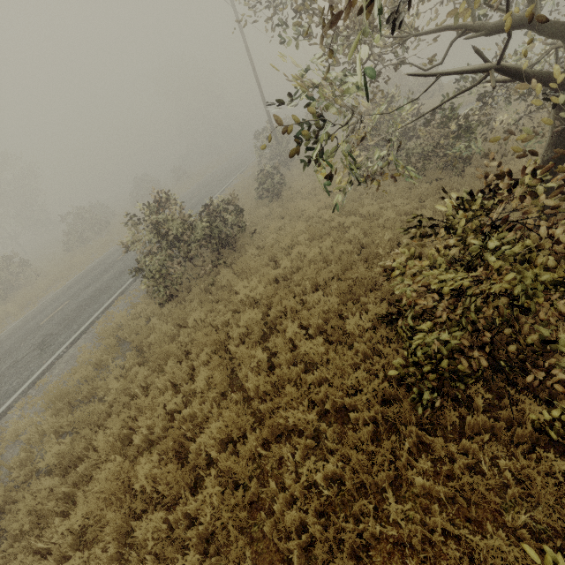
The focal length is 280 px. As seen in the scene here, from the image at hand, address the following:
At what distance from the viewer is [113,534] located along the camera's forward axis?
450cm

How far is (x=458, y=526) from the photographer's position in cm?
338

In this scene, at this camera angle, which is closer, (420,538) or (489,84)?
(420,538)

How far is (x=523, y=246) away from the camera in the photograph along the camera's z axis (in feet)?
9.69

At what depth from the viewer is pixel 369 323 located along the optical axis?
589 centimetres

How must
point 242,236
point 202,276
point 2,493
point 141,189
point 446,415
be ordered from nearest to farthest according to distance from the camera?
1. point 446,415
2. point 2,493
3. point 202,276
4. point 242,236
5. point 141,189

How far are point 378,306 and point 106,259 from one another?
1905 centimetres

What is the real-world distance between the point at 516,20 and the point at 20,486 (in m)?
12.5

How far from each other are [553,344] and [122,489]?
670 cm

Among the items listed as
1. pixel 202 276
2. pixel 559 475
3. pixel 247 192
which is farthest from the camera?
pixel 247 192

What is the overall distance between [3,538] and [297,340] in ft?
22.3

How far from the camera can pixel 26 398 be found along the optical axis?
8.88 meters

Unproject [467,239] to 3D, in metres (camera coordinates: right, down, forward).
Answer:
(2.08, -0.48, 3.18)

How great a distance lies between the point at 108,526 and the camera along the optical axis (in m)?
4.46

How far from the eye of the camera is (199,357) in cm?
708

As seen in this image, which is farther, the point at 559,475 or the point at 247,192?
the point at 247,192

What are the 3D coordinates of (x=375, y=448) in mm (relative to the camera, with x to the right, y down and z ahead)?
(1375, 2457, 4172)

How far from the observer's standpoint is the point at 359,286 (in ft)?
24.0

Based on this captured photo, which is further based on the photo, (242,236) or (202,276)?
(242,236)

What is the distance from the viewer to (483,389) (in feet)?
14.7

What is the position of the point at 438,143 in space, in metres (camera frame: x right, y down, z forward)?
(5.44, -4.86, 9.87)
